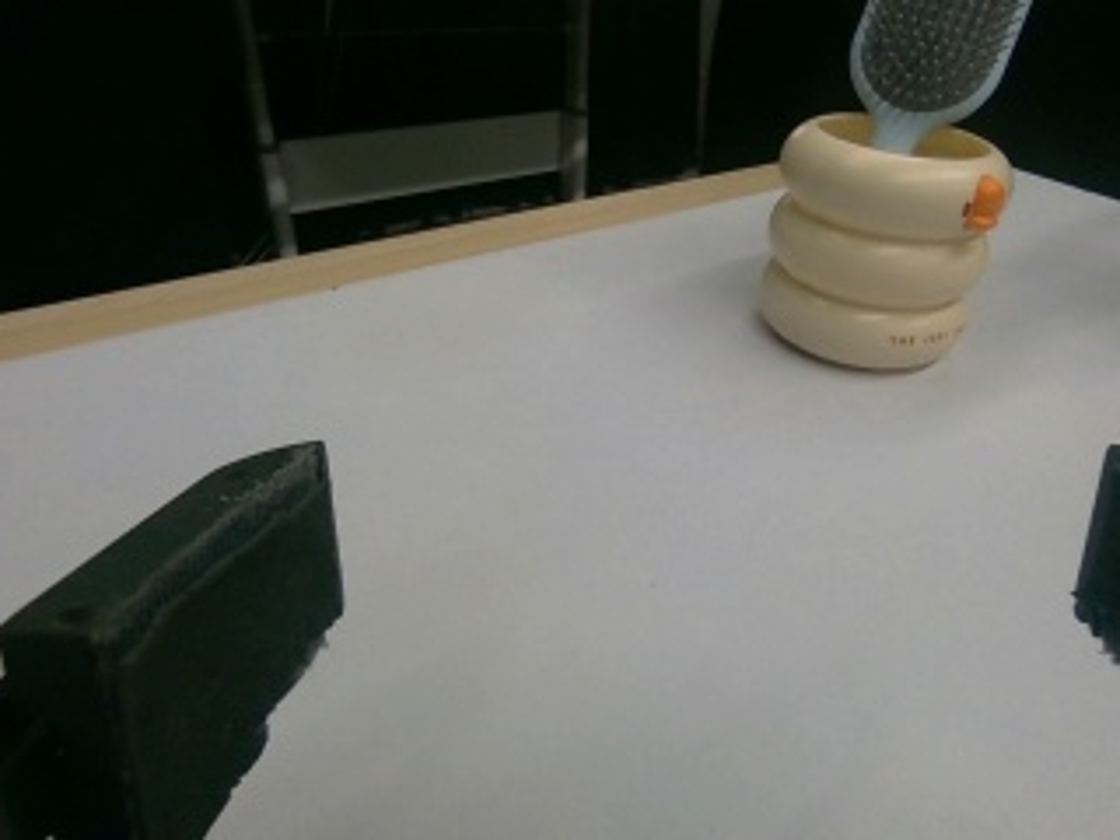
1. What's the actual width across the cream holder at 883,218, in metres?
In reality, the cream holder at 883,218 is 0.094m wide.
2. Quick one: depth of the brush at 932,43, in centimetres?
The depth of the brush at 932,43 is 32.8cm.
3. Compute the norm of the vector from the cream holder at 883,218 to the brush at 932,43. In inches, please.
The distance separating the cream holder at 883,218 and the brush at 932,43 is roughly 3.4in.
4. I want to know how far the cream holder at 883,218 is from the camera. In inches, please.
The cream holder at 883,218 lies at roughly 12.3in from the camera.
